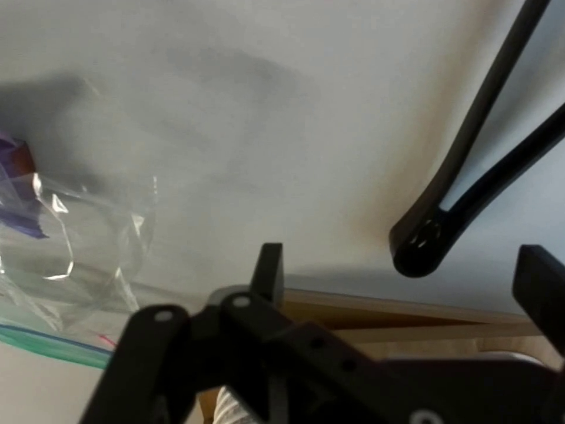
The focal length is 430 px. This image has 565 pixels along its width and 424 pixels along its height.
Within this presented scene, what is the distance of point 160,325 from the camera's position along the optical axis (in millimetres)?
105

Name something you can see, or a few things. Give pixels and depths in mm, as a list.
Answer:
- plastic bag [84, 235]: 237 mm

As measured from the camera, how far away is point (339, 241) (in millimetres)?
240

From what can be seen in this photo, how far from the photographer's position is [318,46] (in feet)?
0.61

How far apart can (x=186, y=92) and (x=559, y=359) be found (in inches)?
9.71

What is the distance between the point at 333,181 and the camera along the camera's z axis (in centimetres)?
22.0

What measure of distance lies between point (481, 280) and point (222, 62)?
0.19m

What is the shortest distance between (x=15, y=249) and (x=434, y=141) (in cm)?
22.4

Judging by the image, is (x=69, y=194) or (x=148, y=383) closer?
(x=148, y=383)

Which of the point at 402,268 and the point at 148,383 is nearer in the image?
the point at 148,383

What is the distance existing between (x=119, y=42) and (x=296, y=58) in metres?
0.07

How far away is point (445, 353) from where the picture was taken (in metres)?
0.23

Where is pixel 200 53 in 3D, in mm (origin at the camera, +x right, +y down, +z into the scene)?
(-35, -68, 190)

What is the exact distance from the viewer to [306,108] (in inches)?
7.89

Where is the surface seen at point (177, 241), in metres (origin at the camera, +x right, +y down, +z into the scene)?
(-0.058, 0.016, 0.244)

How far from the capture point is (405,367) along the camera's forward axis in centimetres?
9.1

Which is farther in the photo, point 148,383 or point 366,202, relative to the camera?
point 366,202

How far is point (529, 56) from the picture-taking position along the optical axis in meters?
0.18
